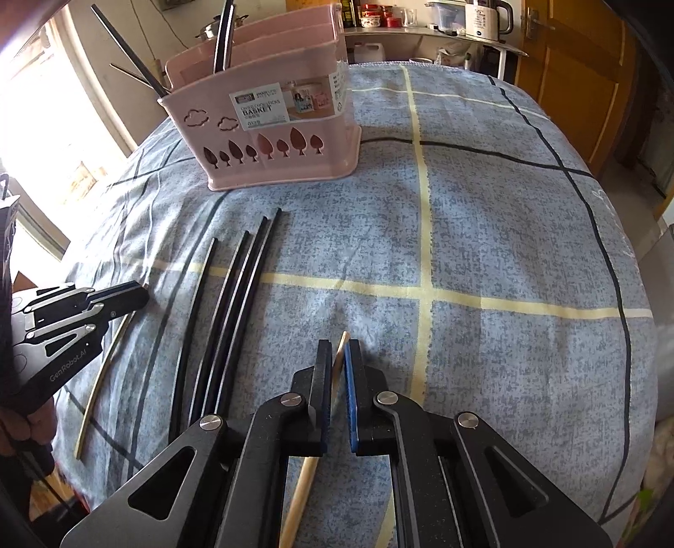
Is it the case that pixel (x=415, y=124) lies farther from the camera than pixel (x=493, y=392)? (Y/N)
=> Y.
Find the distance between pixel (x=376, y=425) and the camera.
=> 0.071 meters.
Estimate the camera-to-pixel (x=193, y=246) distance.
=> 0.187 meters.
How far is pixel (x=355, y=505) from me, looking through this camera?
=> 0.090 meters.
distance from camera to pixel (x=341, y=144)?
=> 0.180 meters.
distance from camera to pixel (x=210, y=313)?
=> 0.154 meters.
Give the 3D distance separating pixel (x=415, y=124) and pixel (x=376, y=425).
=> 0.267 meters.
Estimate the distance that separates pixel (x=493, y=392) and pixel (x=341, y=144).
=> 0.193 meters.
